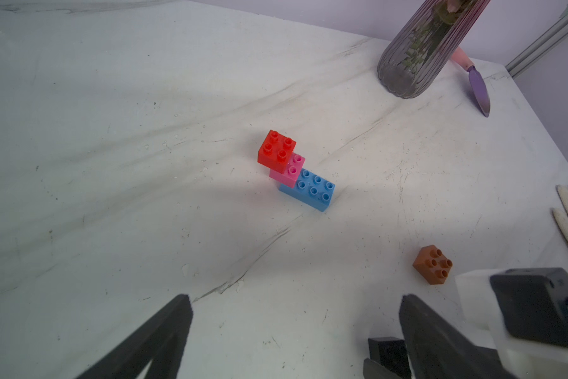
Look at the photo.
**Question:** If the image were rotated 180 degrees in its own plane, which side of the orange-brown lego brick at pixel (433, 264) would the pink brick at pixel (287, 177) be on, right or left? Return JSON.
**Answer:** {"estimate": "right"}

**Question:** If pixel rows were numbered from the bottom of the photo upward, which of the pink brick at pixel (287, 177) or the orange-brown lego brick at pixel (433, 264) would sit on a higher-numbered row? Return JSON.
**Answer:** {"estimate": "the pink brick"}

**Question:** If the robot turns its camera a little to the left, does the orange-brown lego brick at pixel (433, 264) move toward the middle of the view? Return JSON.
**Answer:** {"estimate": "no"}

